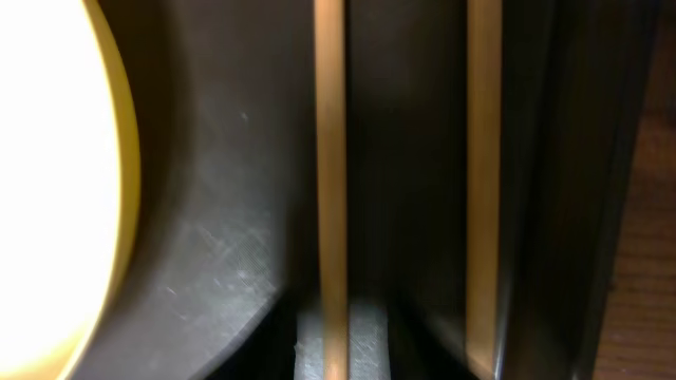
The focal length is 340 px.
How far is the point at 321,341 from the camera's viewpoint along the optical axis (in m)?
0.102

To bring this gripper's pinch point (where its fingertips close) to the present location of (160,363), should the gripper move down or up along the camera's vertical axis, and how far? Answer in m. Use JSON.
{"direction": "down", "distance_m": 0.021}

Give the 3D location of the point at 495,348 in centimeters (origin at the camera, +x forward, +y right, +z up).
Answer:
(9.7, 4.6, -4.6)

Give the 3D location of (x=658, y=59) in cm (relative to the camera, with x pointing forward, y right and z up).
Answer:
(8.6, 8.1, 3.2)

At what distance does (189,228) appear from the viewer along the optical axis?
0.330 ft

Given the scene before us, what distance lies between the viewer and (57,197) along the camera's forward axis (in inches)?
3.74

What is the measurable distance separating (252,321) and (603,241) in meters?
0.102

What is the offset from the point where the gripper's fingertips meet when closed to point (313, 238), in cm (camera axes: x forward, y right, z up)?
(0.3, -0.6, 2.1)

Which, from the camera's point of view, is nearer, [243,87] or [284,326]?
[284,326]

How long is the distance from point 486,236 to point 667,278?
5.2 centimetres

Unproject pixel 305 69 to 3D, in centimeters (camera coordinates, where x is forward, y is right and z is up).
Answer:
(9.1, -0.8, 3.2)

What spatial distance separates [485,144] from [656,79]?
4.7 centimetres

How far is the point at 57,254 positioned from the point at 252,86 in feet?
0.244

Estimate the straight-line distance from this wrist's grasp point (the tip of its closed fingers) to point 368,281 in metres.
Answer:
0.013

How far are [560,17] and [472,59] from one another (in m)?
0.025

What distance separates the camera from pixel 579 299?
9.5 cm

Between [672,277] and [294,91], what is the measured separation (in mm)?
115

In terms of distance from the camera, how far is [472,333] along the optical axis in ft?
0.313

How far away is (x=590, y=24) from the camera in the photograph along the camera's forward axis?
0.085 metres

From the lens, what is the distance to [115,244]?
0.088 meters

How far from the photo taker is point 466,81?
89 mm

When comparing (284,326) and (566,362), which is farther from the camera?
(566,362)

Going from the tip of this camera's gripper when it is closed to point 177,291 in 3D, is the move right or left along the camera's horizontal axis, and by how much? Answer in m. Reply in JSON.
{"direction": "left", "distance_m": 0.048}

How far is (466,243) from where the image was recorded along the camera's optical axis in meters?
0.095

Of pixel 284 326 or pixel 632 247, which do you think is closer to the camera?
pixel 284 326
